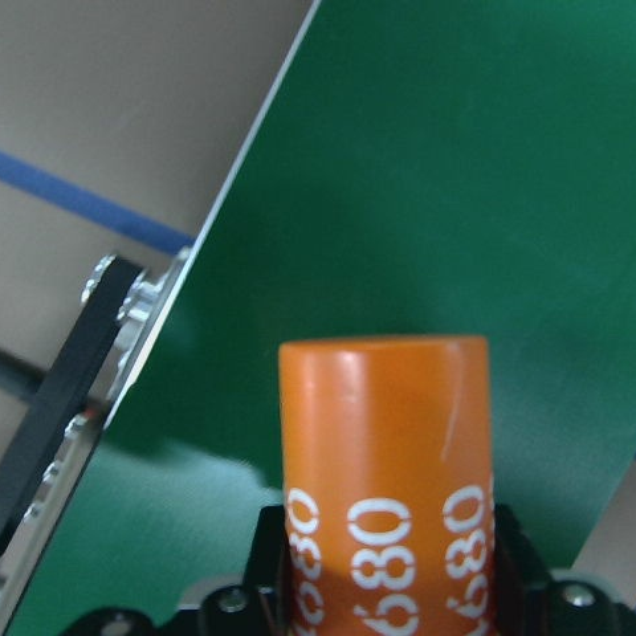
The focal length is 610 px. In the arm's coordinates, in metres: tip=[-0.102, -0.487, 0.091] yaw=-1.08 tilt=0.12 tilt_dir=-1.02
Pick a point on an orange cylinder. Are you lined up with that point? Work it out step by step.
Orange cylinder: pixel (383, 449)
Going straight down, the gripper lands at: (383, 540)
Error right in the picture ≈ -0.006 m
Error up in the picture ≈ 0.037 m
Picture right, in the arm's axes = (cos(yaw), sin(yaw)) = (cos(-1.08), sin(-1.08)) = (0.471, -0.882)
Picture up, in the arm's axes = (-sin(yaw), cos(yaw)) = (0.882, 0.471)
Move = error right * picture right + error up * picture up = -0.006 * (0.471, -0.882) + 0.037 * (0.882, 0.471) = (0.030, 0.023) m
Goal = tip + move = (-0.102, -0.487) + (0.030, 0.023) = (-0.072, -0.464) m
Distance to move = sqrt(0.030^2 + 0.023^2) = 0.038 m
Lined up (within 0.02 m)? 0.038 >= 0.02, so no
